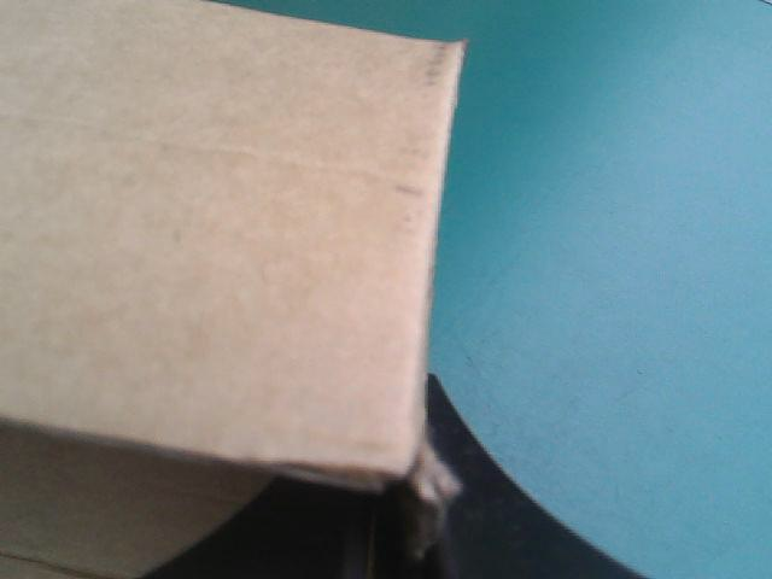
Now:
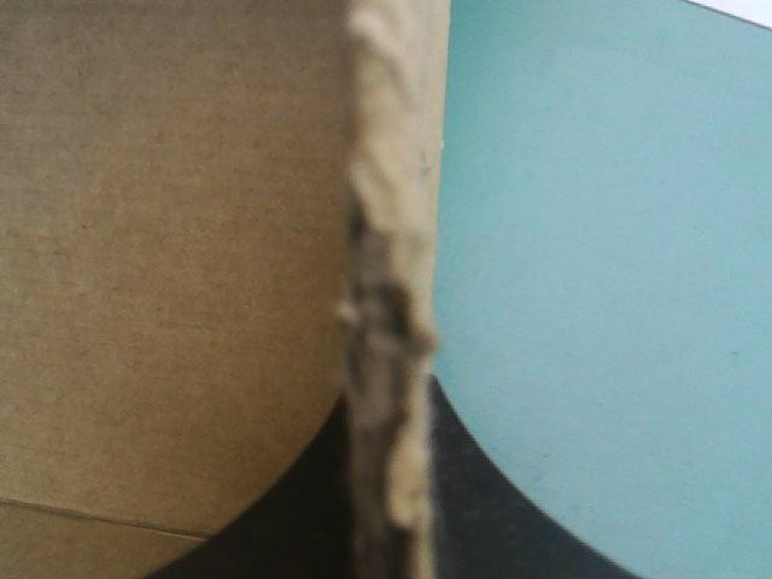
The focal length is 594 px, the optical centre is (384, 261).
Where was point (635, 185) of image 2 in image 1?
[719, 117]
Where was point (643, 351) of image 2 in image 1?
[724, 261]
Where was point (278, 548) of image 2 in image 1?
on the gripper
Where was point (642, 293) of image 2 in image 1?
[724, 209]
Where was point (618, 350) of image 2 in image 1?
[697, 256]
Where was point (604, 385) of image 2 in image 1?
[681, 285]
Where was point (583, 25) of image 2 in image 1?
out of view
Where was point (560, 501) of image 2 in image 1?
[624, 390]
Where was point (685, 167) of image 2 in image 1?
[771, 110]
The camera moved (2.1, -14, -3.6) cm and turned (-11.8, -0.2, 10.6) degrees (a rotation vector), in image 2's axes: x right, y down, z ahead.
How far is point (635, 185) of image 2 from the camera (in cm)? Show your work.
Match in image 1: (719, 117)
Lens distortion: small
With the camera's turn undone = (719, 117) rotated by (11.8, 0.2, -10.6) degrees = (704, -89)
Disparity in y = -89 − 185 = -274 px
Pixels from centre = -89 − 261 = -350 px
Depth = (focal length × move down − pixels from centre × move ahead) ÷ disparity = (594 × (-14) − (-350) × (-3.6)) ÷ (-274) = (-8316 − 1260) ÷ (-274) = -9576 ÷ (-274) = 34.9 cm
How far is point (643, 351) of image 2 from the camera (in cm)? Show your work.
Match in image 1: (724, 261)
Lens distortion: small
With the camera's turn undone = (724, 261) rotated by (11.8, 0.2, -10.6) degrees = (720, 72)
Disparity in y = 72 − 351 = -279 px
Pixels from centre = 72 − 261 = -189 px
Depth = (focal length × move down − pixels from centre × move ahead) ÷ disparity = (594 × (-14) − (-189) × (-3.6)) ÷ (-279) = (-8316 − 680.4) ÷ (-279) = -8996.4 ÷ (-279) = 32.2 cm
